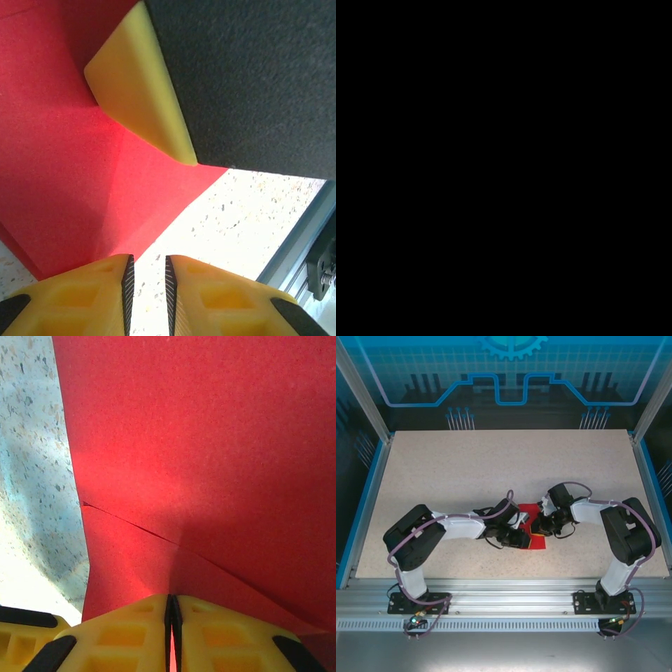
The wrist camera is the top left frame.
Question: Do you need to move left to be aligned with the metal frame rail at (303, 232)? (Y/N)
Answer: N.

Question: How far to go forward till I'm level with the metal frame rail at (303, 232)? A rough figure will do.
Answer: About 0.12 meters, forward only.

